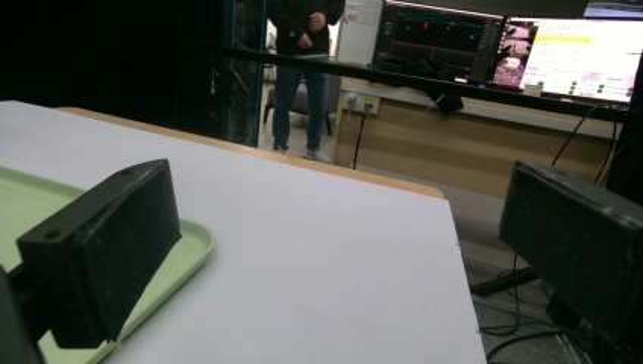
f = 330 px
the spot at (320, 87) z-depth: 212.9 centimetres
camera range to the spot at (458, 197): 143.8 centimetres
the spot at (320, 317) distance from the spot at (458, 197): 134.3 centimetres
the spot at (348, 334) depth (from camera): 22.8 centimetres
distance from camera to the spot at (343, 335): 22.7 centimetres
